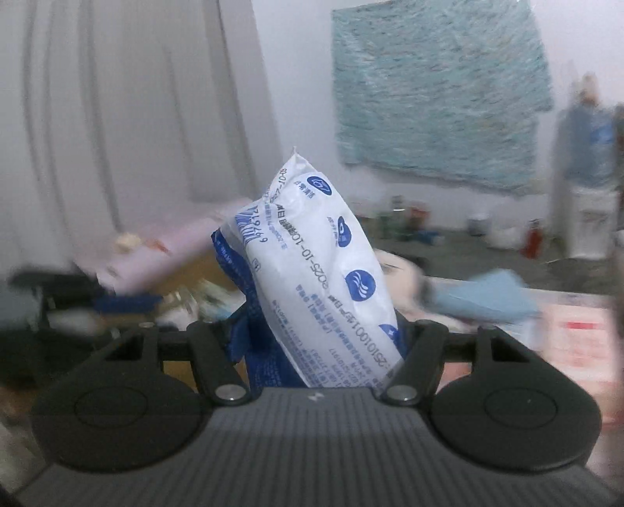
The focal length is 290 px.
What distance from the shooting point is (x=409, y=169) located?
1617 mm

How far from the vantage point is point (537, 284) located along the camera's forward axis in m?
1.21

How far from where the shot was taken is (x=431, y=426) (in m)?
0.05

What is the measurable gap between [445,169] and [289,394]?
5.678ft

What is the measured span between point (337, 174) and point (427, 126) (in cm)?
65.4

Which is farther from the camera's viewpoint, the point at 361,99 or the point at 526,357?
the point at 361,99

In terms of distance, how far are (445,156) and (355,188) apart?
0.60 m

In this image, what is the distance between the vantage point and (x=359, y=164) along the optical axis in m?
1.73

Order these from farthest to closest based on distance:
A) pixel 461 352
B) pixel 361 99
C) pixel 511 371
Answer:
pixel 361 99 > pixel 461 352 > pixel 511 371

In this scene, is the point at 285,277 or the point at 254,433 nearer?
the point at 254,433

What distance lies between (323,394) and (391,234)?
184.2cm

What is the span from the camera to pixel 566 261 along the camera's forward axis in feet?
4.14

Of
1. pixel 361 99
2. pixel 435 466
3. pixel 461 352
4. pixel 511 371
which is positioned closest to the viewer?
pixel 435 466

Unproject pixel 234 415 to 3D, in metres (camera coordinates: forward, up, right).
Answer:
(0.051, -0.032, -0.017)

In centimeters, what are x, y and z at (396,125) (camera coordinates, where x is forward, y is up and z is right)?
(154.1, 76.8, 46.7)

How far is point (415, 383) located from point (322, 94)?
1.89 m

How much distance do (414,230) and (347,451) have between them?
183.0 centimetres

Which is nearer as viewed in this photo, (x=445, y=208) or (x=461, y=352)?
(x=461, y=352)

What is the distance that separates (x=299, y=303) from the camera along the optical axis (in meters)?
0.10

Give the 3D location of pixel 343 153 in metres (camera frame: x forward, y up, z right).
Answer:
(1.747, 0.646, 0.161)

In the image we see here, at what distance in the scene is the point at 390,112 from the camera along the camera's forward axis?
152.5cm

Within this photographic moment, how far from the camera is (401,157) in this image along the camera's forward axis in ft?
5.28

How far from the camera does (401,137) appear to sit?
1.56m
